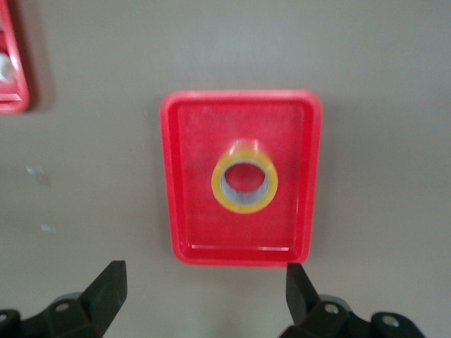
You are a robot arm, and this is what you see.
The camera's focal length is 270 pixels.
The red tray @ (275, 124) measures 26.3 cm across.
